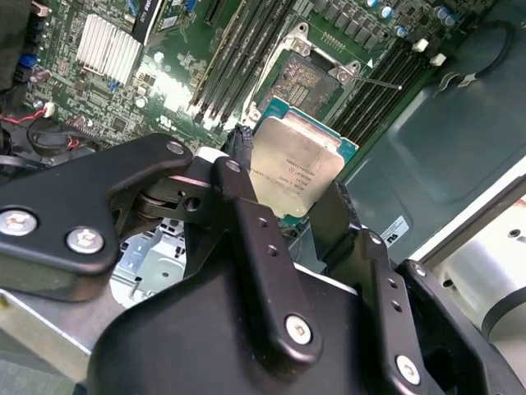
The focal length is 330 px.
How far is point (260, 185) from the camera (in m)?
0.156
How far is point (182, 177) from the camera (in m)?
0.105
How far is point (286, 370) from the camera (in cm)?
6.0
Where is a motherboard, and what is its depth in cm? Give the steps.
Pixel: (128, 69)
Opposite edges: (32, 74), (432, 74)
Span in the image = 432 − 32 = 400 px
True span ≈ 35.4 cm
Distance from the camera = focal length × true span / span in the image = 330 × 35.4 / 400 = 29.2 cm
